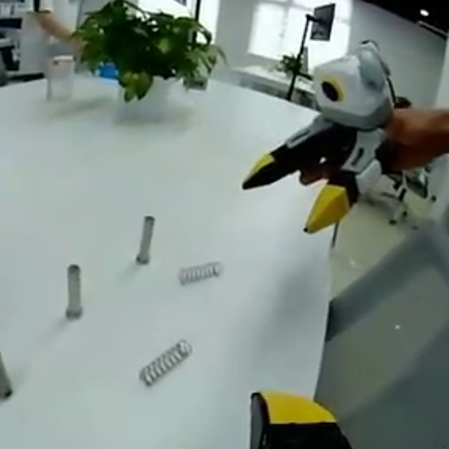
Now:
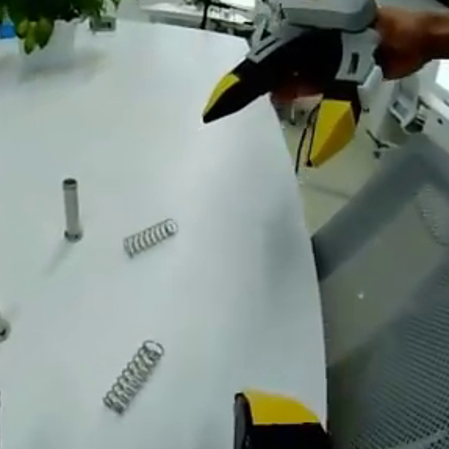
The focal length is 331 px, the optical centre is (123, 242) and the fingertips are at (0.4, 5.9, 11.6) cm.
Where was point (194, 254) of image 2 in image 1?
[231, 292]
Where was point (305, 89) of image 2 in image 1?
[326, 173]
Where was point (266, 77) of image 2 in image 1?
[297, 160]
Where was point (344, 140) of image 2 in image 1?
[337, 216]
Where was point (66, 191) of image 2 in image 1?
[145, 225]
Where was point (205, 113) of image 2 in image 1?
[245, 182]
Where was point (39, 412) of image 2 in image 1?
[89, 374]
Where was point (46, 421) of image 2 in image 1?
[89, 384]
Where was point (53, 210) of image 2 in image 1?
[132, 237]
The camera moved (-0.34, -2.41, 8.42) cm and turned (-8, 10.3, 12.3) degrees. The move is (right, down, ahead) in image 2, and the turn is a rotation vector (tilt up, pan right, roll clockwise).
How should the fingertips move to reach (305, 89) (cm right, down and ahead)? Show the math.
In image 1: (326, 173)
Lens distortion: too large to triangulate
Depth ≈ 23.1 cm
Right of the camera ≈ 15.7 cm
Down from the camera ≈ -13.1 cm
From the fingertips = (right, down, depth) - fingertips = (15.7, -13.1, 23.1) - (0.4, 5.9, 11.6) = (15.3, -19.0, 11.5) cm
If I closed now, would that point be between the fingertips? no
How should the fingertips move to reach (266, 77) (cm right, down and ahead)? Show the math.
In image 1: (297, 160)
Lens distortion: too large to triangulate
Depth ≈ 22.8 cm
Right of the camera ≈ 11.7 cm
Down from the camera ≈ -13.5 cm
From the fingertips = (right, down, depth) - fingertips = (11.7, -13.5, 22.8) - (0.4, 5.9, 11.6) = (11.3, -19.4, 11.2) cm
If I closed now, would that point be between the fingertips? no
